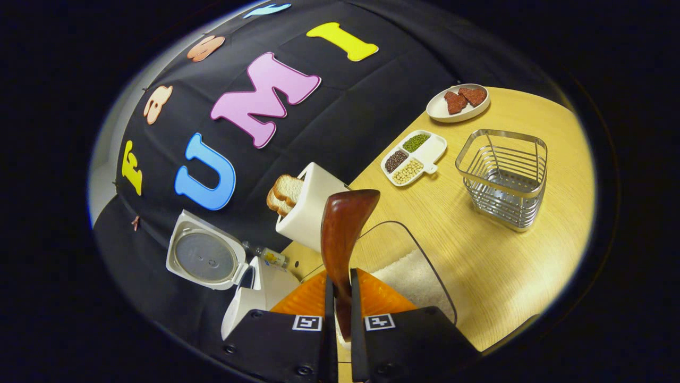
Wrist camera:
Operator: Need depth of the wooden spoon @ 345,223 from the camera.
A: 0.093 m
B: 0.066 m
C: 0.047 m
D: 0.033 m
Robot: A: 0.093 m
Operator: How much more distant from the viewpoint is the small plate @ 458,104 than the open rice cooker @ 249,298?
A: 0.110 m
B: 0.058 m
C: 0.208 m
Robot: A: 0.110 m
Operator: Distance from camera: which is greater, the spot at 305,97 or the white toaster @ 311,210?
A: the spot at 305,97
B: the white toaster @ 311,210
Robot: A: the spot at 305,97
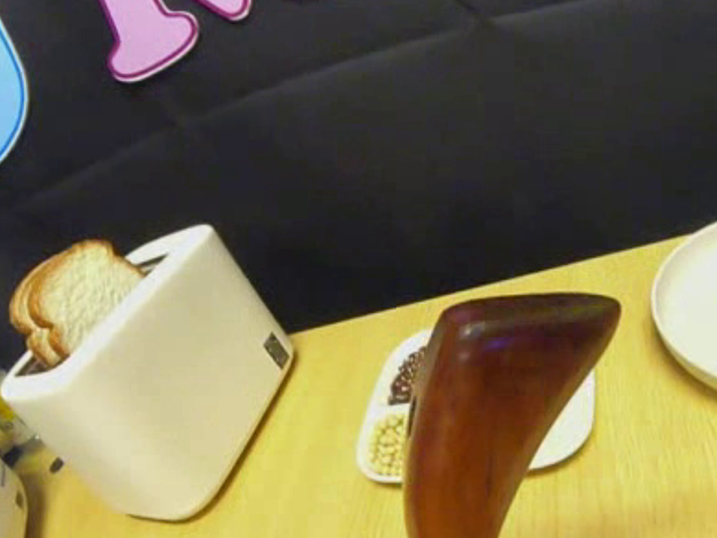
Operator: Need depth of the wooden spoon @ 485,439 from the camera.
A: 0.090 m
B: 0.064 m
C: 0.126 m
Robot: A: 0.090 m
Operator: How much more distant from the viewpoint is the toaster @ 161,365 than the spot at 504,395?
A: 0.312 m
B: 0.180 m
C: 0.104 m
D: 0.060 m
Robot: A: 0.312 m
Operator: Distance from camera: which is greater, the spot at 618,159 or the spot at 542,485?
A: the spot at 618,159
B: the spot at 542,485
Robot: A: the spot at 618,159
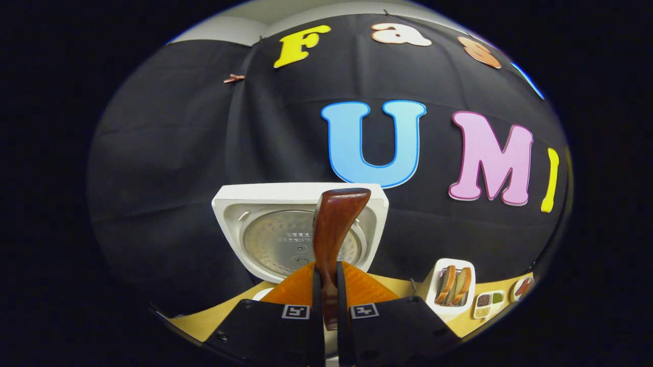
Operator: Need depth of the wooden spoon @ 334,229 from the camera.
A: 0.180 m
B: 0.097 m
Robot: B: 0.097 m
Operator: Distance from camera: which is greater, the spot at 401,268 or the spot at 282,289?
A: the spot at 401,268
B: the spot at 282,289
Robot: A: the spot at 401,268
